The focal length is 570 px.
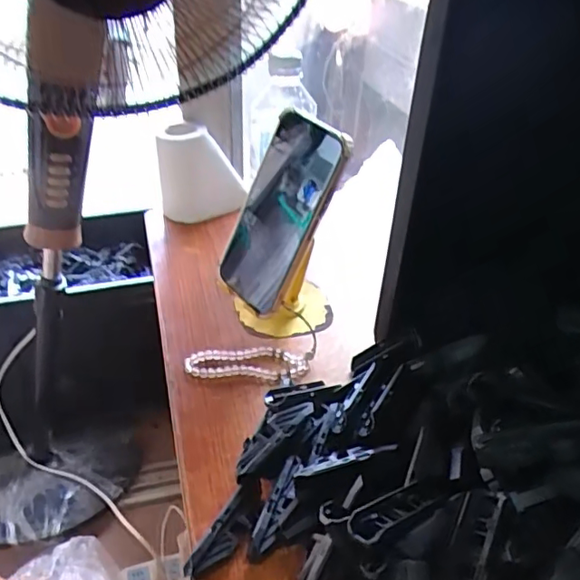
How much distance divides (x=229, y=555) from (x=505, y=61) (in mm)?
390

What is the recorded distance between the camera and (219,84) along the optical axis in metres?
0.636

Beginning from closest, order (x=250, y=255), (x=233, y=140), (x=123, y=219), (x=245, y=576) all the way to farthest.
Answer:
1. (x=245, y=576)
2. (x=250, y=255)
3. (x=233, y=140)
4. (x=123, y=219)

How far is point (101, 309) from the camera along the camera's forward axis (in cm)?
102.6

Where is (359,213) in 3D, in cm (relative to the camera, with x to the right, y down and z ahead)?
(13.3, -14.7, 108.6)

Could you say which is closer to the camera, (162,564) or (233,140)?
(233,140)

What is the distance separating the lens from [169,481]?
41.76 inches

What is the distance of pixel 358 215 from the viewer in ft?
3.568

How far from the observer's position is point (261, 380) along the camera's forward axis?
47.5 centimetres

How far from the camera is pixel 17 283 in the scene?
1169 millimetres

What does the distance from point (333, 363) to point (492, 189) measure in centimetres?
21.4

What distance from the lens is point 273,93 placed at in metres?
0.570

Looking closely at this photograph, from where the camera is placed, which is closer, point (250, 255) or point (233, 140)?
point (250, 255)

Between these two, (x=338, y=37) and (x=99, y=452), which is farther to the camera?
(x=338, y=37)

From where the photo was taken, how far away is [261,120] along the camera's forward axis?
2.017ft

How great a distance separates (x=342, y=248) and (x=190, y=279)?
0.583 meters

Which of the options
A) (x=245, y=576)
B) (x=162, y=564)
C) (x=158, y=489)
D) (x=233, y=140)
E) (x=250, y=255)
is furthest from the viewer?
(x=158, y=489)

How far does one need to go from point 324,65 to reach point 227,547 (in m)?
2.189

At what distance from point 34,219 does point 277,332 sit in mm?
418

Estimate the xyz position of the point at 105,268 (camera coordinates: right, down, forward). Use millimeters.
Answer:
(-420, -48, 1290)

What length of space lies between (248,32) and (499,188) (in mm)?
280

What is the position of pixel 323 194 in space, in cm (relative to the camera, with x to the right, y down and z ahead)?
(2.6, -7.6, 45.0)

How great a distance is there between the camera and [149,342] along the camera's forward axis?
3.504ft
